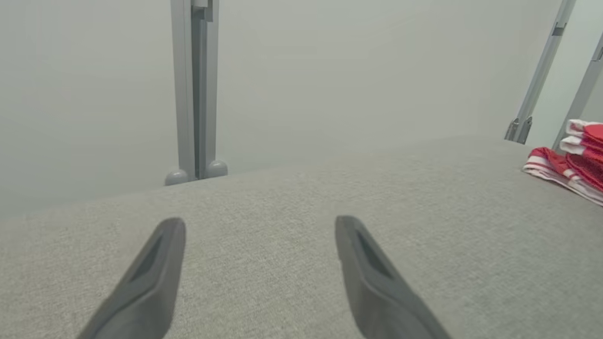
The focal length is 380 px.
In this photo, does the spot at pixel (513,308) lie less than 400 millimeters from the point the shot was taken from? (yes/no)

Yes

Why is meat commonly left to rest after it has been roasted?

Resting allows the juices to redistribute, so the meat remains moist when it is carved.

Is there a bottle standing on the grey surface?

No, there is not.

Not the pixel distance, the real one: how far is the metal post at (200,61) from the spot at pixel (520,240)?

Around 484 millimeters

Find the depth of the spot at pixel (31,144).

Around 465 millimeters

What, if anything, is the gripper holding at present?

The gripper is not holding anything.

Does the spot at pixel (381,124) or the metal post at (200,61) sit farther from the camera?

The spot at pixel (381,124)

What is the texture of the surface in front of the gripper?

The surface has a fine, speckled grey texture.

